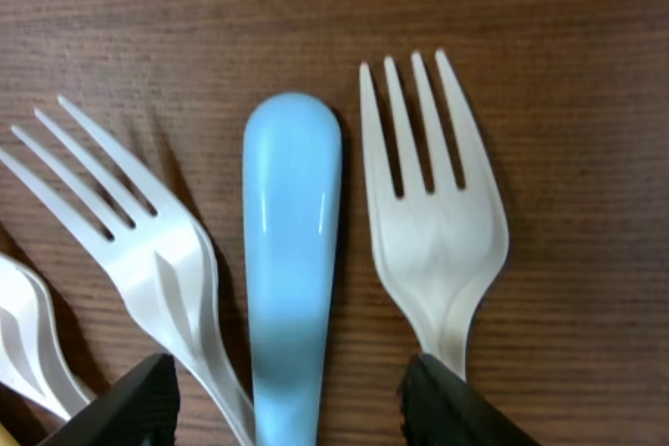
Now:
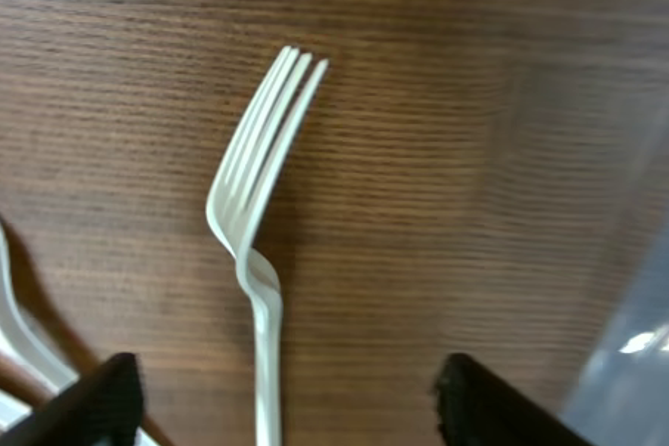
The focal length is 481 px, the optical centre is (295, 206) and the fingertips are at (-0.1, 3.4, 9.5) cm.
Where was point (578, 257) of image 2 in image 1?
out of view
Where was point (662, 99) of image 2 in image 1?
out of view
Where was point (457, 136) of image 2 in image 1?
[637, 127]
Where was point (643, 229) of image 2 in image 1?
out of view
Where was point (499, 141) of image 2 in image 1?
out of view
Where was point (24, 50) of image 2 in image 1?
[210, 80]
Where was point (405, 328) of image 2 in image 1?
[611, 366]
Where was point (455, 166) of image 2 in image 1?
[641, 159]
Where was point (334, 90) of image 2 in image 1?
[500, 91]
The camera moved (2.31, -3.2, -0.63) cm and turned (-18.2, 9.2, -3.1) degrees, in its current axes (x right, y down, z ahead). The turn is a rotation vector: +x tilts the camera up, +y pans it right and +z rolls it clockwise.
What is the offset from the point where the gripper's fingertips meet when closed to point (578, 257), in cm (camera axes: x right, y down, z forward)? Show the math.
Match in image 1: out of view, so can't triangulate
Depth by eye ≈ 12.9 cm
Right of the camera = (x - centre x) * depth / focal length = (578 - 295) * 12.9 / 481 = 7.6 cm
Down from the camera = (y - centre y) * depth / focal length = (257 - 206) * 12.9 / 481 = 1.4 cm
From the fingertips = (right, down, depth) - fingertips = (7.6, 1.4, 12.9) - (-0.1, 3.4, 9.5) = (7.7, -2.0, 3.4) cm
Between the fingers? no
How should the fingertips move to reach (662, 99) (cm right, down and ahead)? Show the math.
Match in image 1: out of view, so can't triangulate
Depth by eye ≈ 11.2 cm
Right of the camera ≈ 8.7 cm
Down from the camera ≈ -2.5 cm
From the fingertips = (right, down, depth) - fingertips = (8.7, -2.5, 11.2) - (-0.1, 3.4, 9.5) = (8.8, -5.9, 1.7) cm
Between the fingers? no
